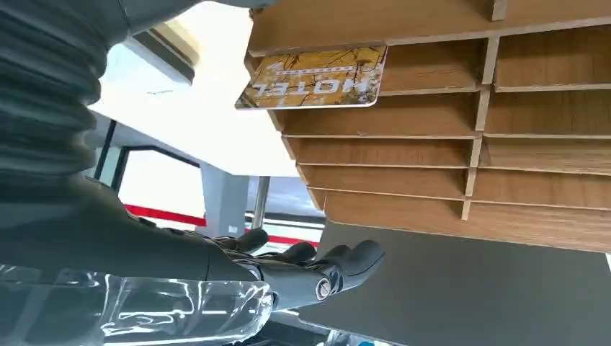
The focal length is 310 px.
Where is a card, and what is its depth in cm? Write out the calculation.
Position in the image: (313, 76)
Opposite edges: (250, 80), (381, 76)
Apparent span = sqrt((381 - 250)**2 + (80 - 76)**2) = 131 px
Real span ~ 5.3 cm
Distance from the camera = focal length * real span / apparent span = 310 * 5.3 / 131 = 12.5 cm
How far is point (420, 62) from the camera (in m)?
0.139
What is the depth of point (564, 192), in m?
0.165
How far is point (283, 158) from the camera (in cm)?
58.4
